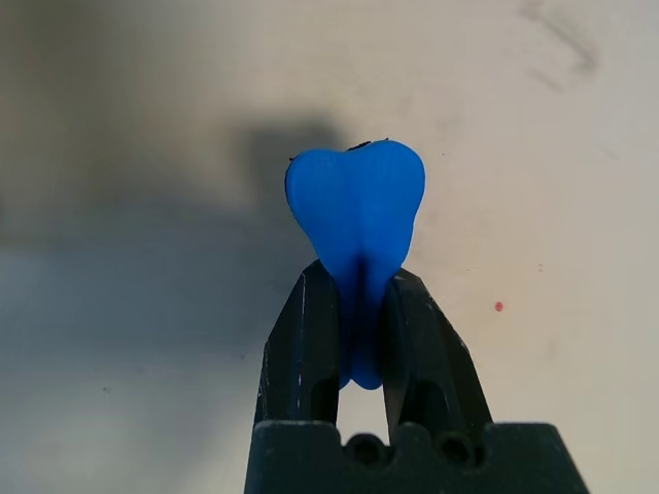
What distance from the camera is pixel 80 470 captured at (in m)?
0.145

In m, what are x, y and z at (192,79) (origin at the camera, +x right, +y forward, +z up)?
(-0.043, 0.131, 0.054)

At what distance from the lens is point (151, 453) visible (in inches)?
5.70

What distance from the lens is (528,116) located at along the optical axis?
0.135 meters

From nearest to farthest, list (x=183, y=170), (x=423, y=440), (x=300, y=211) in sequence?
(x=423, y=440), (x=300, y=211), (x=183, y=170)

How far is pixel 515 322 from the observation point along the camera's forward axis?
0.487 ft

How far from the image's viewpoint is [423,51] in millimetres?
132

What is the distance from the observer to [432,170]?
13.9 centimetres

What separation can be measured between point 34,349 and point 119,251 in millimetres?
46

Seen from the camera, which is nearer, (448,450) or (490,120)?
(448,450)

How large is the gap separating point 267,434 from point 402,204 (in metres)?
0.062

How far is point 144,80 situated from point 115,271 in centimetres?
6.4

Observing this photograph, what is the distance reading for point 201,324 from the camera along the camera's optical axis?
0.141 metres

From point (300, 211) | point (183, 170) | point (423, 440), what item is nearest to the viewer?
point (423, 440)

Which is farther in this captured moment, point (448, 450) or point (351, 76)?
point (351, 76)

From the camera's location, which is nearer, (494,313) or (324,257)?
(324,257)

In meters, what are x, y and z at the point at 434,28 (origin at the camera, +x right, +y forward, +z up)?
(0.036, 0.131, 0.071)

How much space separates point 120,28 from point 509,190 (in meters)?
0.139

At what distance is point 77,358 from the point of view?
14.1cm

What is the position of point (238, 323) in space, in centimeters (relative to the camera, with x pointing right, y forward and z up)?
(-3.0, 14.1, -2.7)

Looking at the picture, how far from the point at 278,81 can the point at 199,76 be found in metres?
0.026

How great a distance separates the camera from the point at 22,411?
0.142 meters

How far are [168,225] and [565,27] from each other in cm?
14.8
